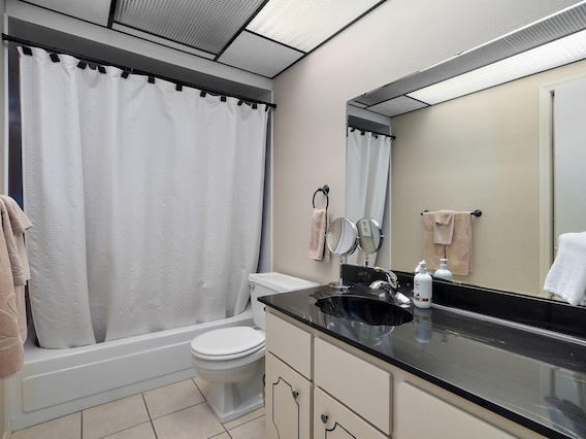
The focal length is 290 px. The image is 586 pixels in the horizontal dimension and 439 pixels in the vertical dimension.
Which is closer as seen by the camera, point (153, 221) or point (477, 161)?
point (477, 161)

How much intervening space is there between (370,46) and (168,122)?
1548mm

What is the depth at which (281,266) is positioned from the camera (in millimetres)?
2563

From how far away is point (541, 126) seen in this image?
1065mm

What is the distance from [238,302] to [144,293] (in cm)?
75

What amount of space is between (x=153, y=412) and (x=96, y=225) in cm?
128

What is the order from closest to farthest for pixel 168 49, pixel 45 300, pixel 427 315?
1. pixel 427 315
2. pixel 45 300
3. pixel 168 49

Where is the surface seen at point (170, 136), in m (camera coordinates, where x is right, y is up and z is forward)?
(-0.94, 0.64, 2.29)

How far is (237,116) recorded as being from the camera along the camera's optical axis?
2562mm

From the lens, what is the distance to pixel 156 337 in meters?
2.13

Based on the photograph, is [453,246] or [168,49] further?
[168,49]

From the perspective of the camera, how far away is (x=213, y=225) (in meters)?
2.44

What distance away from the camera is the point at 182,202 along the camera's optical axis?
2315mm

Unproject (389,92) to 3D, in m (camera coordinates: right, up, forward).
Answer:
(0.53, 0.70, 1.61)

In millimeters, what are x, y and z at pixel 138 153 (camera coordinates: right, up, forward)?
(-1124, 485, 2163)

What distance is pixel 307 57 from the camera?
7.29 ft

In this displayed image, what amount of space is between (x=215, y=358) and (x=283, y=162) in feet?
5.29

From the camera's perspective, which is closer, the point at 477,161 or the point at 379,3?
the point at 477,161

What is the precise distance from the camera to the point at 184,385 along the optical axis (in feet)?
7.09

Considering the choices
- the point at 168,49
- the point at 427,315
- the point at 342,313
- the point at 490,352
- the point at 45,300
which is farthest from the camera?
the point at 168,49

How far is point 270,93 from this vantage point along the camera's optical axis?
8.95 feet

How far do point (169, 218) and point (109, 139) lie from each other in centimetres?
67

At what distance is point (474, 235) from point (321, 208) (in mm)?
1045
